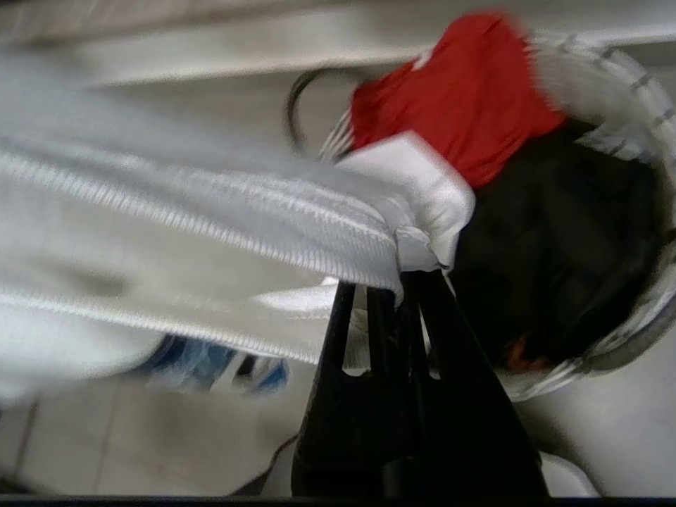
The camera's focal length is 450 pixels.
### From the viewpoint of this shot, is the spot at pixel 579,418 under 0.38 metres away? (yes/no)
No.

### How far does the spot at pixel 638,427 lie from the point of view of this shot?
It's roughly 52.7 centimetres from the lens.

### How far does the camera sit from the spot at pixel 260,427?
The spot at pixel 260,427 sits about 86.1 centimetres away.

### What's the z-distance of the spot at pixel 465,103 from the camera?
Roughly 40.8 centimetres.

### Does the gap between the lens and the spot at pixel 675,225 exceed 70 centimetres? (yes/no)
No.

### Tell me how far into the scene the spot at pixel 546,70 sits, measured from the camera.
43.0 centimetres.

